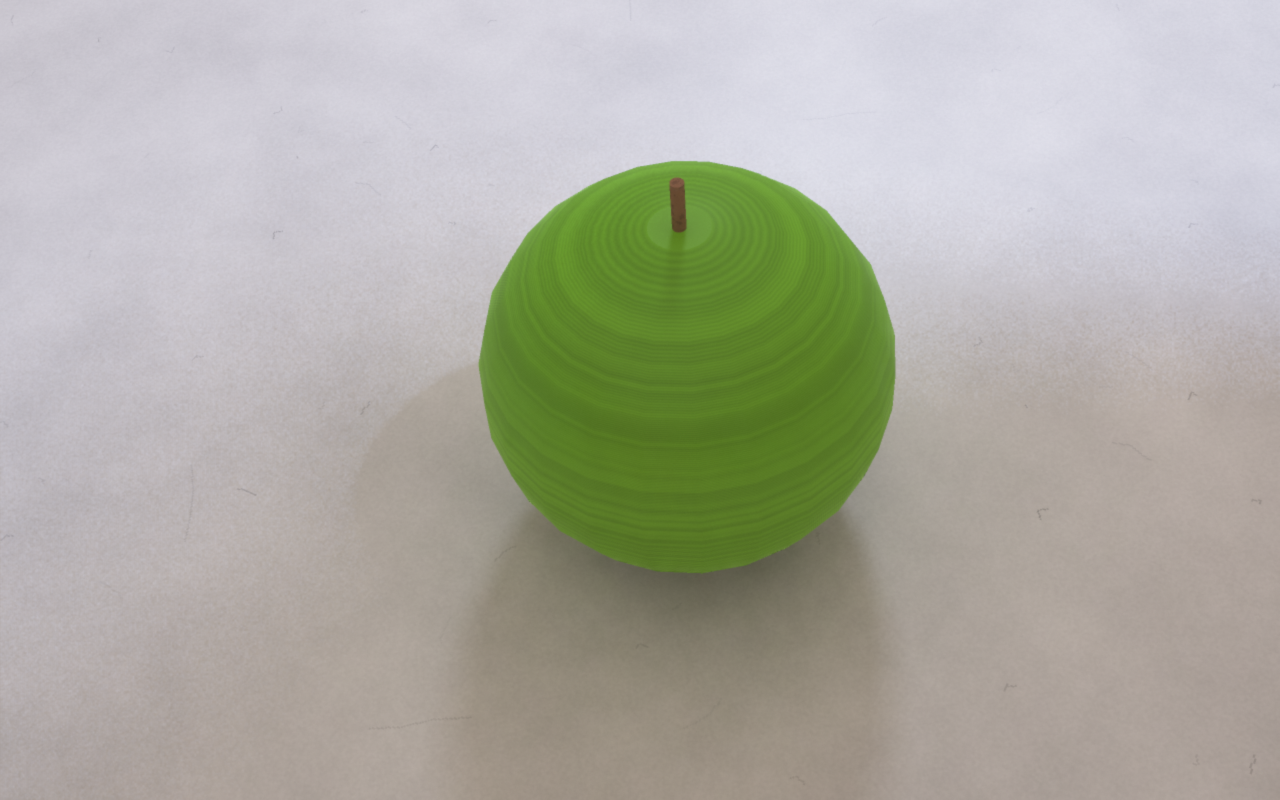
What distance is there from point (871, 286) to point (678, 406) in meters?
0.046

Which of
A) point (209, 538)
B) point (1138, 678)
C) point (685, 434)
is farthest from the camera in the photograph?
point (209, 538)

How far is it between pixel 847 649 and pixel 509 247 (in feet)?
0.430

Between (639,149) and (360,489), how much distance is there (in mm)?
117

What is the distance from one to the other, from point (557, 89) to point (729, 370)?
17.0cm

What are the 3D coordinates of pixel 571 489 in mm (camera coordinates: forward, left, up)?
(278, 12, -15)

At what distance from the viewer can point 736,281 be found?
0.883 ft

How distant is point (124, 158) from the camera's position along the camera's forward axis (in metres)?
0.406

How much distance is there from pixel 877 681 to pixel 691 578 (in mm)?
41

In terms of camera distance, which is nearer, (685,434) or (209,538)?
(685,434)

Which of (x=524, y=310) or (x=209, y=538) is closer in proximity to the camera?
(x=524, y=310)

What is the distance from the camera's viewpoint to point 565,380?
0.271m

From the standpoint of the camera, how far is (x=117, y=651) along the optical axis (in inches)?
12.25

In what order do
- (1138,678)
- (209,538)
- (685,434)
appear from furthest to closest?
(209,538) > (1138,678) > (685,434)

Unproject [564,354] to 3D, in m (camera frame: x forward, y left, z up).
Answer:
(0.271, 0.013, 0.008)

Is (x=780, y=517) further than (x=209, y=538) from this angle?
No

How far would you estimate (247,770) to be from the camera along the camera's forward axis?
0.961 ft

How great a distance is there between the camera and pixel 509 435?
0.285 m

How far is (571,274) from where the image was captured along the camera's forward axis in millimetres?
275

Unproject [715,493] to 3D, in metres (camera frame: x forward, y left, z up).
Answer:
(0.271, -0.013, -0.016)

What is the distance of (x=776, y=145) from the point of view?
0.395m

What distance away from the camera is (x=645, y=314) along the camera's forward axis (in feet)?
0.876

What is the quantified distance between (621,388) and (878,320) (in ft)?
0.164
